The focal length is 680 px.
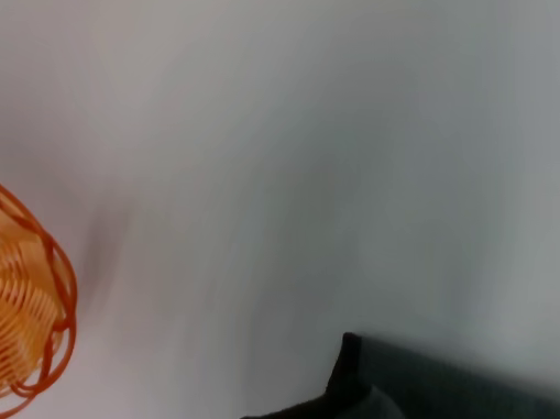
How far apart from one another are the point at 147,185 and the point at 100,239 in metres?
0.03

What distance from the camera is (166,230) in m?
0.30

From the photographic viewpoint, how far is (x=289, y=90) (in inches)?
11.83

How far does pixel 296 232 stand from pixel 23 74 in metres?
0.15

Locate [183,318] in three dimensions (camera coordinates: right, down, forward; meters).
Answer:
(-0.043, 0.048, 0.299)

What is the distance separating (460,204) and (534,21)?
0.266 ft

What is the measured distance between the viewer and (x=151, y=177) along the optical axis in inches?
12.00

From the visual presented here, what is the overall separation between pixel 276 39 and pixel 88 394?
0.586ft

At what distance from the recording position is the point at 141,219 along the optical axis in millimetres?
304

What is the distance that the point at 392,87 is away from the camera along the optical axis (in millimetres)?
296

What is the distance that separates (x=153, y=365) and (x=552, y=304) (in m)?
0.17

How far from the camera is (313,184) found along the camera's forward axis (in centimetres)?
29.7

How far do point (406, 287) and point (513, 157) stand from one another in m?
0.07

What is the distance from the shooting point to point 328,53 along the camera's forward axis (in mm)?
300

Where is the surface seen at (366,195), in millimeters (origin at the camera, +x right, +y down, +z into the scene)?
(37, -6, 294)

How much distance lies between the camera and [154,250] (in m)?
0.30

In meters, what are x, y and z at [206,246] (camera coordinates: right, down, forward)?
(-0.033, 0.017, 0.300)

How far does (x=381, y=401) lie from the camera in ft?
0.81
